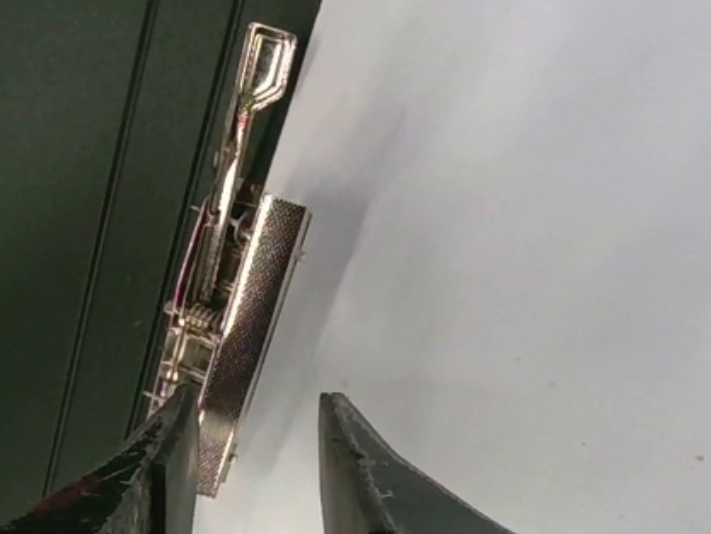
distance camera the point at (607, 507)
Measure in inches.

6.6

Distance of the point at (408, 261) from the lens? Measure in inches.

6.5

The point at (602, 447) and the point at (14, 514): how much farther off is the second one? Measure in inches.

1.3

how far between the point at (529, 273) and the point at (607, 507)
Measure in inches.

2.2

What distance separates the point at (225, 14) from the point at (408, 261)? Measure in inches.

2.7

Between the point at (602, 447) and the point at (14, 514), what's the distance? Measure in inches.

6.2

